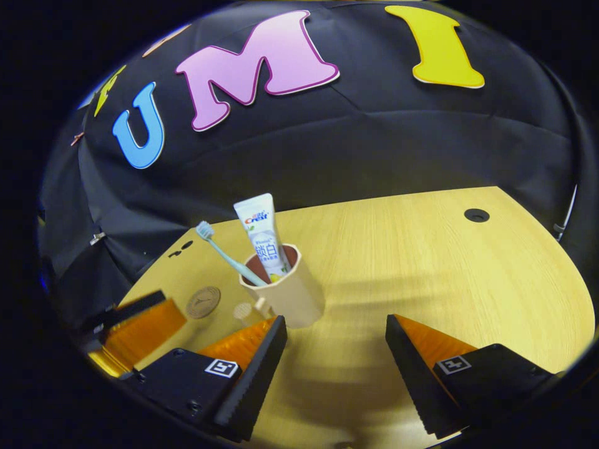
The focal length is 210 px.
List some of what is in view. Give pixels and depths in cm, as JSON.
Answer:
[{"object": "cup", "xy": [294, 293], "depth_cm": 19.5}, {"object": "coaster", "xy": [203, 302], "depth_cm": 34.0}]

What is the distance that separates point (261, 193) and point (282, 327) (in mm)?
468

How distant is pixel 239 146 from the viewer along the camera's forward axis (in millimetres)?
441

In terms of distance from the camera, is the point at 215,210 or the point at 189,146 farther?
the point at 215,210

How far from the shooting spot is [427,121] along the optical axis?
0.978 ft

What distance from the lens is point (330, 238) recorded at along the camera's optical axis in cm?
39.8

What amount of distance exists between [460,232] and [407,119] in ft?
0.898

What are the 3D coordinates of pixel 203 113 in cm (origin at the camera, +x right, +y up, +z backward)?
(-24.6, 30.1, -37.5)

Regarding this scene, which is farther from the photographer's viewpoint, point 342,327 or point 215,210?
point 215,210

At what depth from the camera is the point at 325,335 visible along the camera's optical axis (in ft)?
0.679

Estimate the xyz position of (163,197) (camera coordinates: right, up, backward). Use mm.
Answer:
(-534, 120, -639)

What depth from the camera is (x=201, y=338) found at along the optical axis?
255mm

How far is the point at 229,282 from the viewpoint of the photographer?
0.377 m

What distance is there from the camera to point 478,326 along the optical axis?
12.4 centimetres

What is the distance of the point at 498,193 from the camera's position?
0.302 meters

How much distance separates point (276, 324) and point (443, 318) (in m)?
0.185

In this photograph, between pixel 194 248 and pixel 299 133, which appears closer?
pixel 299 133

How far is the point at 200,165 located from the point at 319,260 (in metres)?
0.440
